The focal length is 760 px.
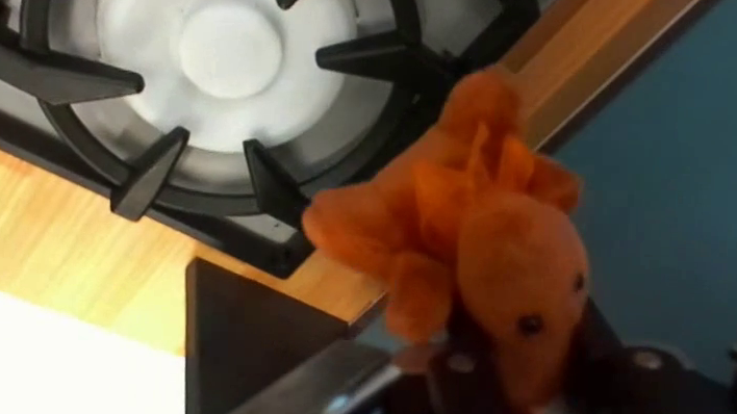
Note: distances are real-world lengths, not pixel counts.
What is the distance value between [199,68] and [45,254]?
0.12 metres

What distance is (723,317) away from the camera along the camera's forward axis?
0.18 m

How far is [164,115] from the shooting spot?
24.1 centimetres

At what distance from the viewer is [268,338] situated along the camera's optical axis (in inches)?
11.89

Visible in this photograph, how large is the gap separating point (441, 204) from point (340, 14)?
0.327 ft

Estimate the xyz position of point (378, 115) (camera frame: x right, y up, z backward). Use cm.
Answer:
(0.3, 3.0, -25.3)

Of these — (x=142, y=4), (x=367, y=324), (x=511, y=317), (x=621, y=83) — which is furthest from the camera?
(x=367, y=324)

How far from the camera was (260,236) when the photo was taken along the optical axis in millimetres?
284

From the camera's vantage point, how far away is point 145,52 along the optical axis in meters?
0.23

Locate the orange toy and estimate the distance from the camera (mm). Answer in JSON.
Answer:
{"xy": [514, 255], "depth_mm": 133}

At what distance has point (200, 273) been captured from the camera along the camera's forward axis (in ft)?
1.00

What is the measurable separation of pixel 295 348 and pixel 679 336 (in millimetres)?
160

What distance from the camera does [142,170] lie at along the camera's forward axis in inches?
9.61

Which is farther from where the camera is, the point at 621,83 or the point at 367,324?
the point at 367,324

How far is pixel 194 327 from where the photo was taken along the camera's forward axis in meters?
0.29

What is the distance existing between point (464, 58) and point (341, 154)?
5.2 centimetres

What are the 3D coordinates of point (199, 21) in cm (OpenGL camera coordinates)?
(-4.8, 5.3, -22.2)

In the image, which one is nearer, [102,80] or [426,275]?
[426,275]
